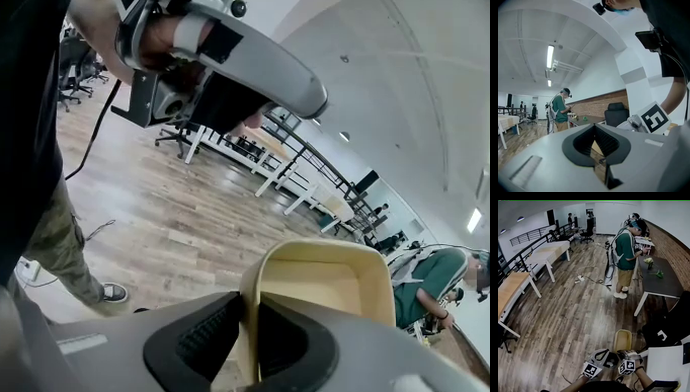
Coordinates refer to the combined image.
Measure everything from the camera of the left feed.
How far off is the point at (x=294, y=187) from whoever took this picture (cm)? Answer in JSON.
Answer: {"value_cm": 334.6}
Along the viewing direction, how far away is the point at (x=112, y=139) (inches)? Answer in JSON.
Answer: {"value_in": 57.8}
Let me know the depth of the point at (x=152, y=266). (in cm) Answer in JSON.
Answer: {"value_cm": 87.0}
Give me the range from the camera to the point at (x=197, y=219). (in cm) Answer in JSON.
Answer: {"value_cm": 141.1}
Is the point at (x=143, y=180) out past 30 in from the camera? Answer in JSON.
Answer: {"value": true}
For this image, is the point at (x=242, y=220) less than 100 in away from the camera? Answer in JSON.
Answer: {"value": true}
